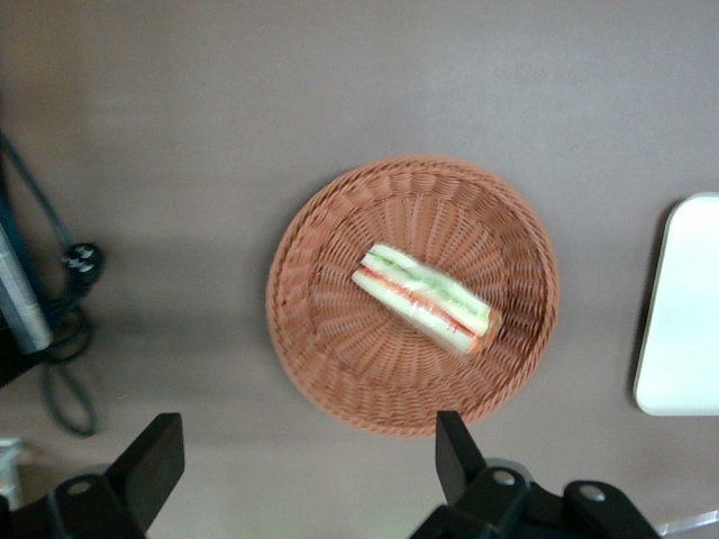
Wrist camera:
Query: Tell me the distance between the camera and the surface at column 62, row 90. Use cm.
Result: 42.1
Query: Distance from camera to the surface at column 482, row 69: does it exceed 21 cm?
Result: Yes
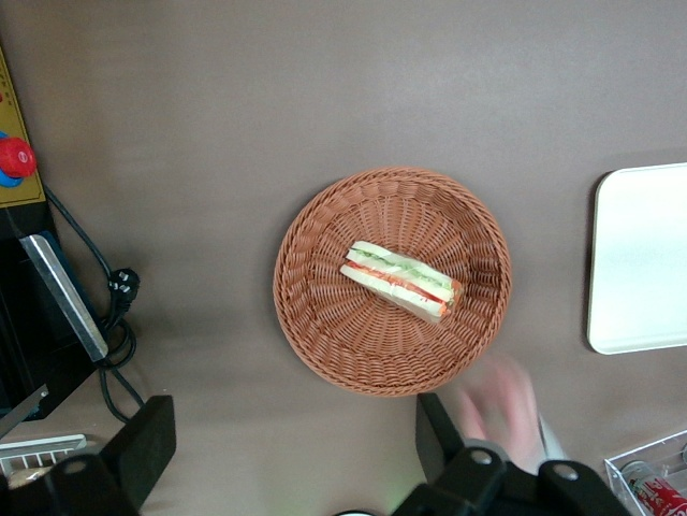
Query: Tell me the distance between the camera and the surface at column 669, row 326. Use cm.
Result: 60.6
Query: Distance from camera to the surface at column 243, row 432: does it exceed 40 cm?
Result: Yes
